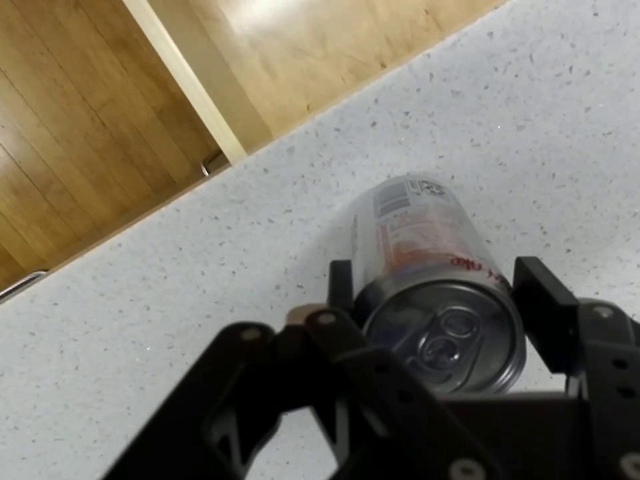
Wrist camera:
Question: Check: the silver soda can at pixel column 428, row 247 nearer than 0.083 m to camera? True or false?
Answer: false

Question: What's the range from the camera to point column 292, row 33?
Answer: 0.366 m

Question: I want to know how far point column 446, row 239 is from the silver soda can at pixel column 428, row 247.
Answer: 0.009 m

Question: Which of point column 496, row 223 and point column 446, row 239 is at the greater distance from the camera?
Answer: point column 496, row 223

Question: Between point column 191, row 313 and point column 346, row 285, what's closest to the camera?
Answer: point column 346, row 285

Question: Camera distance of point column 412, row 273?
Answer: 0.150 m

